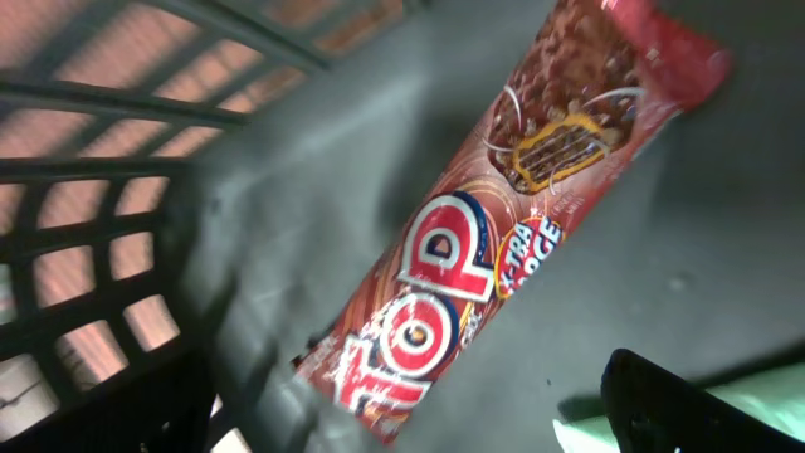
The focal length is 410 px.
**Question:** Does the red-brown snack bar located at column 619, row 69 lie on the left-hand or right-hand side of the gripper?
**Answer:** Confirmed: right.

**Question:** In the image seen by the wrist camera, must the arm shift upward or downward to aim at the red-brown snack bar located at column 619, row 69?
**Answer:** That's a move up.

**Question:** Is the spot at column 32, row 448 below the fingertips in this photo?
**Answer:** Yes.

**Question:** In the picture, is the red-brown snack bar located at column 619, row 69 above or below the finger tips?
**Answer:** In the picture, the red-brown snack bar located at column 619, row 69 is above the finger tips.

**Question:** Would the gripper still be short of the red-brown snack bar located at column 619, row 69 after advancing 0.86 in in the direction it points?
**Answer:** Yes

